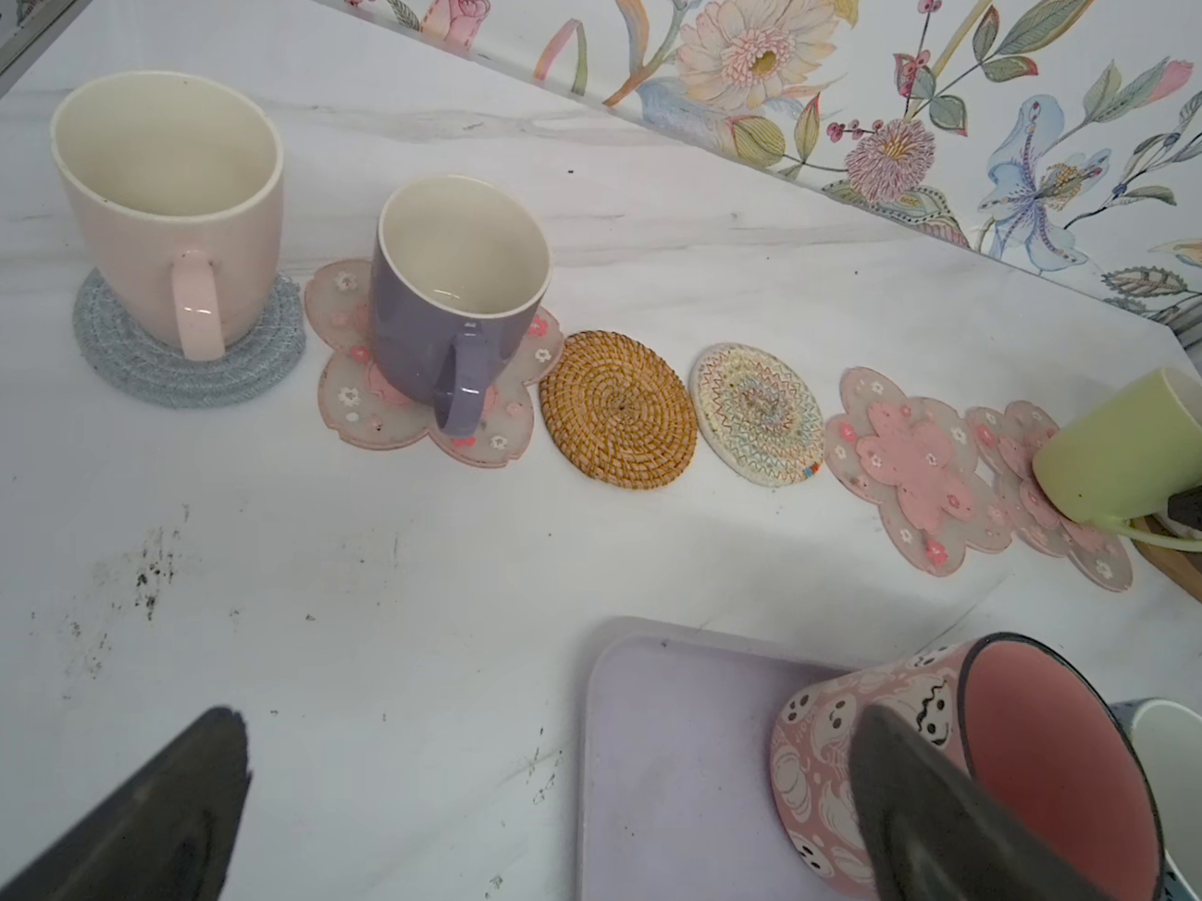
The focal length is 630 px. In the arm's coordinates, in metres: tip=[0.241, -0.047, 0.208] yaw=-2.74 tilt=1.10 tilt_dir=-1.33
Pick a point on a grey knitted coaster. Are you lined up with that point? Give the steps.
Grey knitted coaster: pixel (117, 361)
Going straight down, the gripper lands at: (388, 818)
Offset right in the picture ~ -0.155 m
Offset up in the picture ~ 0.173 m
Picture right, in the arm's axes = (cos(yaw), sin(yaw)) = (cos(-2.74), sin(-2.74)) = (-0.920, -0.391)
Picture up, in the arm's axes = (-sin(yaw), cos(yaw)) = (0.391, -0.920)
Move = offset right * picture right + offset up * picture up = -0.155 * (-0.920, -0.391) + 0.173 * (0.391, -0.920) = (0.210, -0.099) m
New position = tip + move = (0.241, -0.047) + (0.210, -0.099) = (0.451, -0.146) m
Distance to move = sqrt(0.210**2 + (-0.099)**2) = 0.232 m
Lined up (within 0.02 m)? 0.232 >= 0.02, so no
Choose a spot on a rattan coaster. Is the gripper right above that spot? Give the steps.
Rattan coaster: pixel (616, 409)
Going straight down, the gripper lands at: (388, 818)
Offset right in the picture ~ 0.111 m
Offset up in the picture ~ 0.203 m
Picture right, in the arm's axes = (cos(yaw), sin(yaw)) = (cos(-2.74), sin(-2.74)) = (-0.920, -0.391)
Picture up, in the arm's axes = (-sin(yaw), cos(yaw)) = (0.391, -0.920)
Move = offset right * picture right + offset up * picture up = 0.111 * (-0.920, -0.391) + 0.203 * (0.391, -0.920) = (-0.023, -0.230) m
New position = tip + move = (0.241, -0.047) + (-0.023, -0.230) = (0.218, -0.277) m
Distance to move = sqrt((-0.023)**2 + (-0.230)**2) = 0.231 m
Lined up (within 0.02 m)? 0.231 >= 0.02, so no
